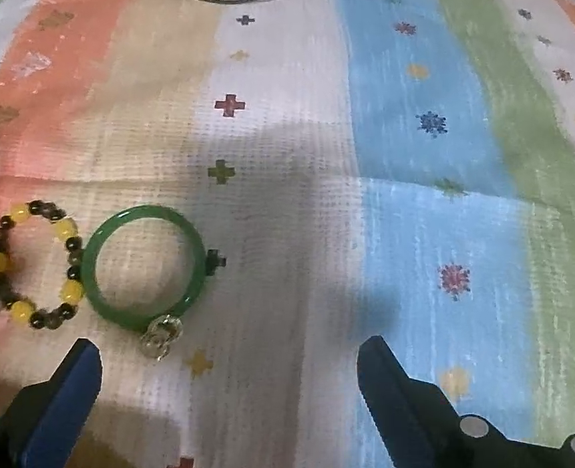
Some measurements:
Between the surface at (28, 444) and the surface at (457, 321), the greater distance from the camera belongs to the surface at (457, 321).
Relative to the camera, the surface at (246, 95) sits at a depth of 27.3 cm.
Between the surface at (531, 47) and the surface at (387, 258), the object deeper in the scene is the surface at (531, 47).
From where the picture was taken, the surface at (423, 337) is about 20.6 cm away.
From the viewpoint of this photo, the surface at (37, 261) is 21.2 cm away.
